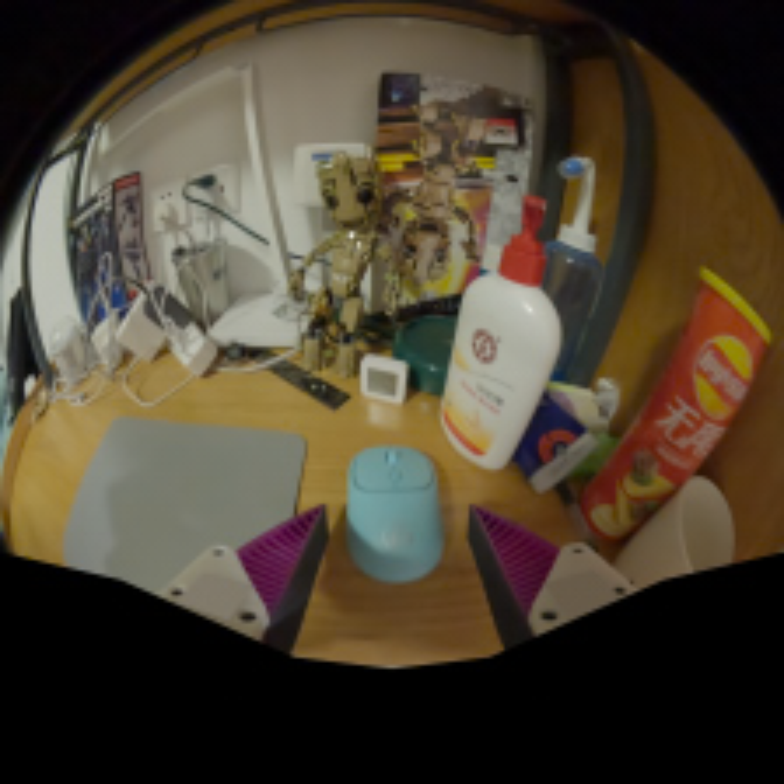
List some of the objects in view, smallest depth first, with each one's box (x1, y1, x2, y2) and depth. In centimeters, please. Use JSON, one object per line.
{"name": "white lotion pump bottle", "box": [441, 196, 560, 469], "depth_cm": 17.6}
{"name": "light blue computer mouse", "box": [346, 444, 444, 584], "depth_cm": 18.4}
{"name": "blue toothpaste tube", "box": [511, 392, 598, 494], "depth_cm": 23.3}
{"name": "blue oral irrigator", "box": [542, 158, 602, 382], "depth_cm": 23.8}
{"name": "gold Groot figurine", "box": [290, 154, 388, 368], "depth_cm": 25.5}
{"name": "white power adapter", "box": [116, 294, 168, 360], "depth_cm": 30.4}
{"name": "green bowl", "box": [392, 315, 458, 396], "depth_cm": 32.3}

